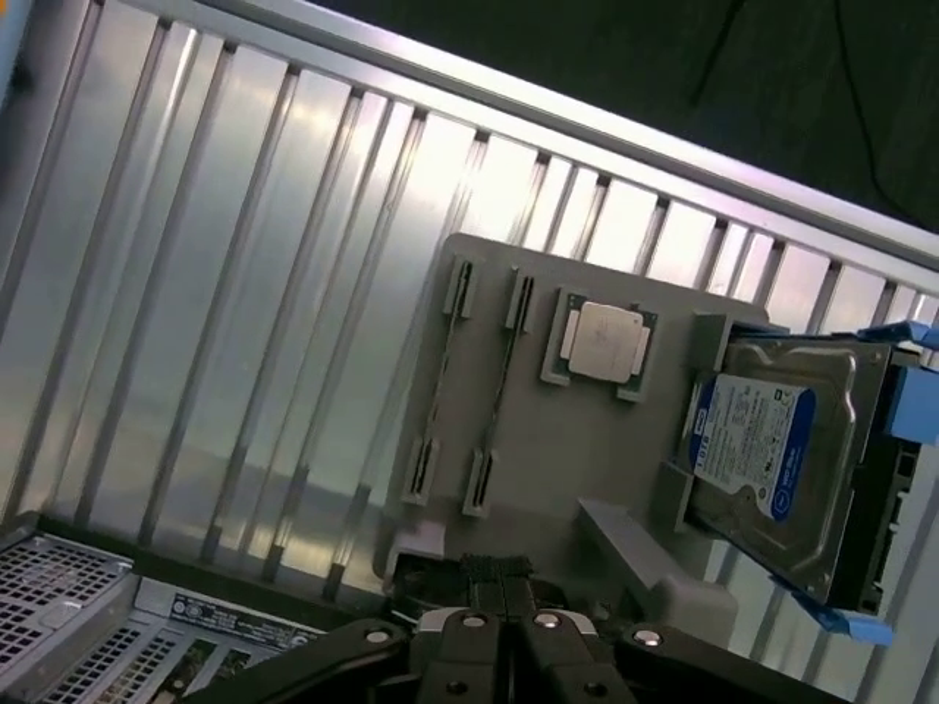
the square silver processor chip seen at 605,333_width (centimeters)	5
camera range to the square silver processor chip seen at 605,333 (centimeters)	34
